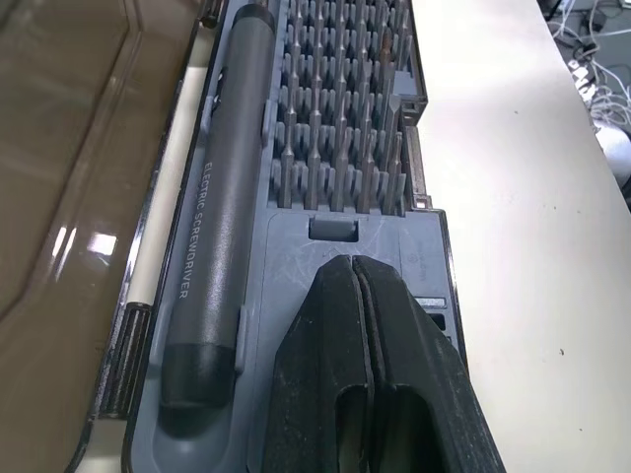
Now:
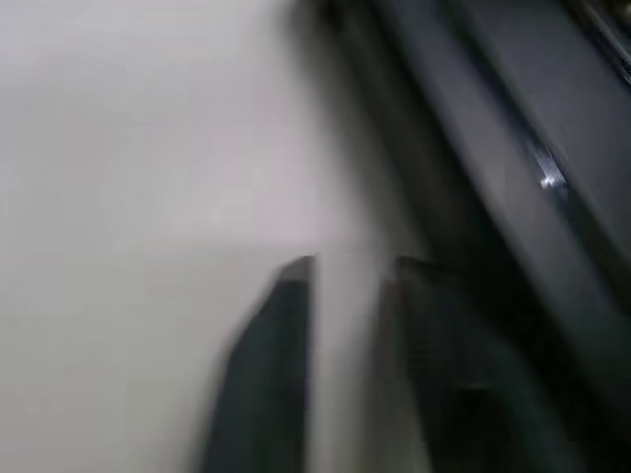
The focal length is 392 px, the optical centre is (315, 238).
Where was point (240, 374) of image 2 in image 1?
on the gripper
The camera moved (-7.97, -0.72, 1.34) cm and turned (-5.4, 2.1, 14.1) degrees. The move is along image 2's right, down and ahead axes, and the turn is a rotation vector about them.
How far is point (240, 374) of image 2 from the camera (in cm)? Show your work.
Match in image 1: it moves with the camera, so can't triangulate
Estimated depth ≈ 6.3 cm
